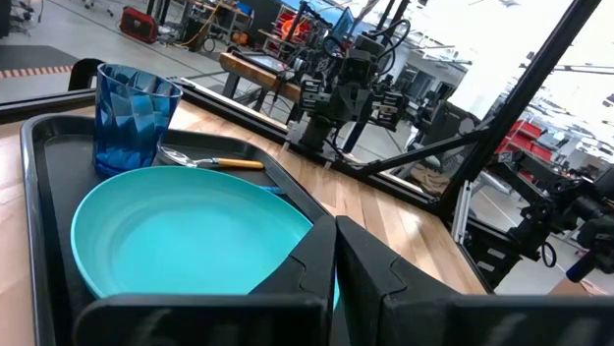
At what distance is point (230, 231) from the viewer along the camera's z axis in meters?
0.352

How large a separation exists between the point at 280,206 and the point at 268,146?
0.341 metres

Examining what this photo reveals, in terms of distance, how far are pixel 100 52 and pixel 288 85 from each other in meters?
2.919

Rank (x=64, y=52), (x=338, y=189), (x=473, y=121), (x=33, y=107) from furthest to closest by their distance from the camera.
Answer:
(x=64, y=52) > (x=473, y=121) > (x=338, y=189) > (x=33, y=107)

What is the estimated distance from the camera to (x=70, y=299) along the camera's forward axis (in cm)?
22.9

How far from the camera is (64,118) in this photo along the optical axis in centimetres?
41.0

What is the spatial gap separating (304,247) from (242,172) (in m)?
0.483

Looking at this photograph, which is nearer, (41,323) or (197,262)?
(41,323)

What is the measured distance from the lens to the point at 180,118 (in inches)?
25.67

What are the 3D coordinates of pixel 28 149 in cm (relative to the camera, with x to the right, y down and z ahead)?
(-29.2, -2.4, 33.1)

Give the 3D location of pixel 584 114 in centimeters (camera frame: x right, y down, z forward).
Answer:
(335.3, -70.7, 379.6)

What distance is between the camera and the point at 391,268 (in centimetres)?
6.8

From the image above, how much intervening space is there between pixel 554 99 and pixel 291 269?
5.138 m

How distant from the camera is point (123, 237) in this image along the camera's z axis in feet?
0.922

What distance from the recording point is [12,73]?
7.769 feet

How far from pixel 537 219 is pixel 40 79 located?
3.264 meters

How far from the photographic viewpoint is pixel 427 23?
463.7 centimetres

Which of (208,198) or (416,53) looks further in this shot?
(416,53)

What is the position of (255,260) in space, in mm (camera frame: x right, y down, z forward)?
(-53, 91, 329)

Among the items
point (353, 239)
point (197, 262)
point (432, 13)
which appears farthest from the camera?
point (432, 13)

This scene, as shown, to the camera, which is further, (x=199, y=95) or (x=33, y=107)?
(x=199, y=95)

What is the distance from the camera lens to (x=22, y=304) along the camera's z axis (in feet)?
0.735

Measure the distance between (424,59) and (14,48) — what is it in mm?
4793
